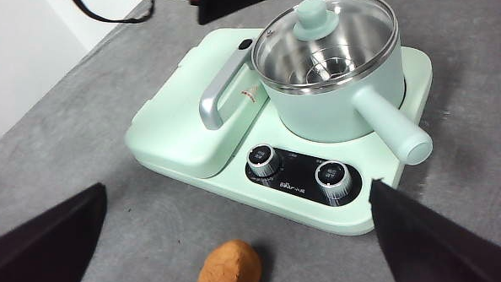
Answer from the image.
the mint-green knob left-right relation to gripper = right
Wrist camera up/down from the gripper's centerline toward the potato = down
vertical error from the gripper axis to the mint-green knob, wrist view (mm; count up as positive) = 8
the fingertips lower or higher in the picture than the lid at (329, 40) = lower
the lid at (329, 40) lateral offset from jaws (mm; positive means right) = 100
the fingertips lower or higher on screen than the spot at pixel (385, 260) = higher
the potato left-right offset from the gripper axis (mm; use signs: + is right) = -8
